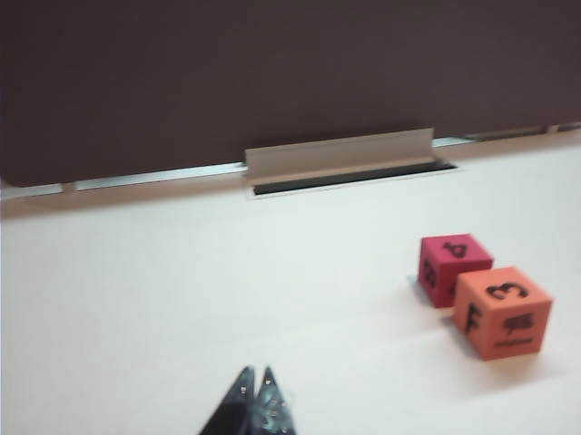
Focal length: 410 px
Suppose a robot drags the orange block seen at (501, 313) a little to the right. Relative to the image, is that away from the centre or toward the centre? away from the centre
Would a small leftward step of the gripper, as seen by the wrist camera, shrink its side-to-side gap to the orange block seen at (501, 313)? no
